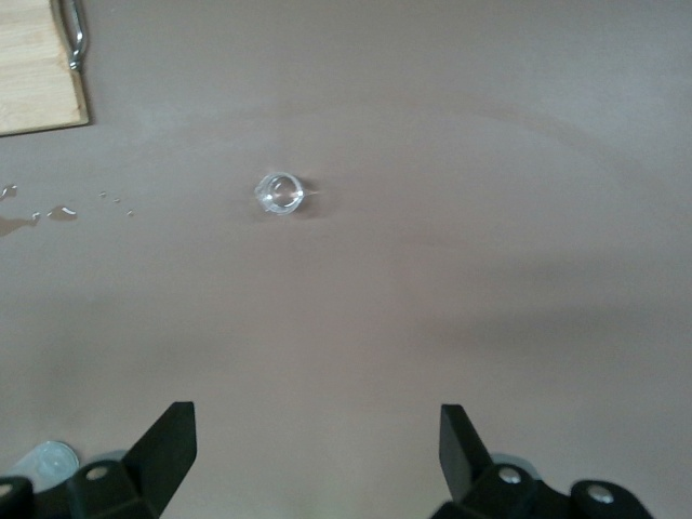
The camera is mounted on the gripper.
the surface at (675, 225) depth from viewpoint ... 525 millimetres
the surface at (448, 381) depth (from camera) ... 575 millimetres
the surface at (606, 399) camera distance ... 574 millimetres
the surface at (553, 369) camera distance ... 567 millimetres
